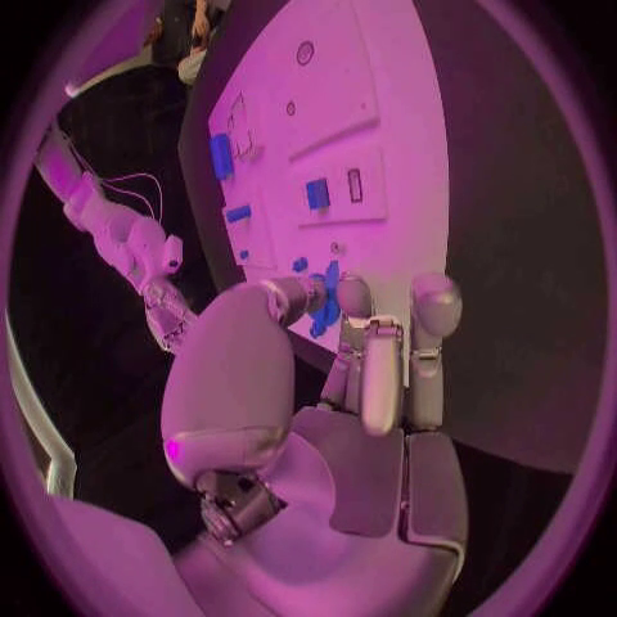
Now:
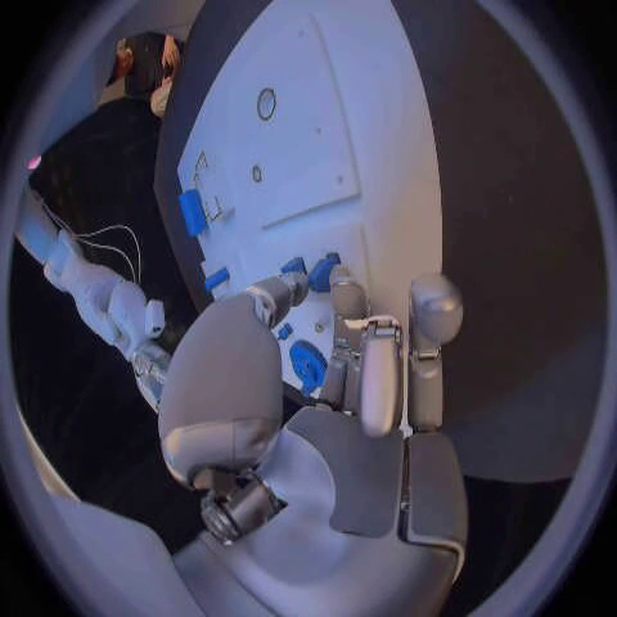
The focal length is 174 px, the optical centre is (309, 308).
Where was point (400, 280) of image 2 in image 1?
[415, 196]
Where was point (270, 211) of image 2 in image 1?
[299, 139]
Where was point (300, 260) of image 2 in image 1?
[323, 178]
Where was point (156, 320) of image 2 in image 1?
[173, 255]
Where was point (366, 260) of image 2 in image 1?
[384, 176]
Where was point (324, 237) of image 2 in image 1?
[347, 157]
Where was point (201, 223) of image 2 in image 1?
[227, 165]
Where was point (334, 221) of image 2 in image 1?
[357, 144]
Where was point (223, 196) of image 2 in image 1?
[255, 131]
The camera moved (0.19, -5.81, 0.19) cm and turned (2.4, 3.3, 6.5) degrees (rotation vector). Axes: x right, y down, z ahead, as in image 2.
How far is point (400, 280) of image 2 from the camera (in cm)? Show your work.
Same point in image 1: (415, 196)
Lens distortion: too large to triangulate
Depth by eye ≈ 11.6 cm
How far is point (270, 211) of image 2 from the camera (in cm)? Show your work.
Same point in image 1: (299, 139)
Lens distortion: too large to triangulate
Depth by eye ≈ 14.7 cm
